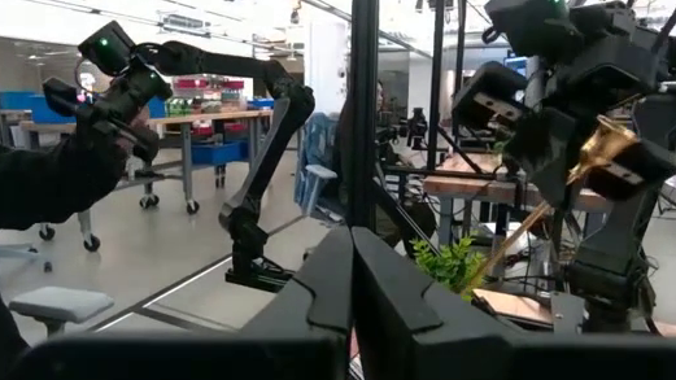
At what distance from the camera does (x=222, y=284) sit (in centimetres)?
273.7

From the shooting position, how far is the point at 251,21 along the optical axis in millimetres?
5400

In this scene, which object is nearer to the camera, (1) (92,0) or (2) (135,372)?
(2) (135,372)

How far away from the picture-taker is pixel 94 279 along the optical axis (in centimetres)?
273.6

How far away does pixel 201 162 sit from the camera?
4.54 metres

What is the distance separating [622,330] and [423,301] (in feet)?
2.23

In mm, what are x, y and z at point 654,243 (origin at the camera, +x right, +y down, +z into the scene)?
(2560, 427, 3559)

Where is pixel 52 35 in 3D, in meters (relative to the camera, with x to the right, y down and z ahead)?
(-3.275, -1.771, 4.547)

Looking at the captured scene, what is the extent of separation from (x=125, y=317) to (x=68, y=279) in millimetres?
736

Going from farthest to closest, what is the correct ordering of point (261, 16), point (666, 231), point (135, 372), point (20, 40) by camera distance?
point (261, 16)
point (20, 40)
point (666, 231)
point (135, 372)

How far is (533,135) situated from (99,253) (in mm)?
3455

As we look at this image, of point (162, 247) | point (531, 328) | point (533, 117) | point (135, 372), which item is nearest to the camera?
point (135, 372)

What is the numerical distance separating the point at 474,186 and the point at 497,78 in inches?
60.35

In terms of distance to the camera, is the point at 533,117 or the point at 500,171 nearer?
the point at 533,117

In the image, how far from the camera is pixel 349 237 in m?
0.10

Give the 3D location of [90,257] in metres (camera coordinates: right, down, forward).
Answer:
(-1.871, 0.509, 3.081)

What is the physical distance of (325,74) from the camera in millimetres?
5430

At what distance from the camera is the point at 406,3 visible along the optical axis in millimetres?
4917

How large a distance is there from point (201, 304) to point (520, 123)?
242.9cm

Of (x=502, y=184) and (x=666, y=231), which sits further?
(x=666, y=231)

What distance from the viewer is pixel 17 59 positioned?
14.345 feet

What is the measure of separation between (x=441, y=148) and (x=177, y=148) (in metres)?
3.10

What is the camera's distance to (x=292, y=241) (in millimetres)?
3469
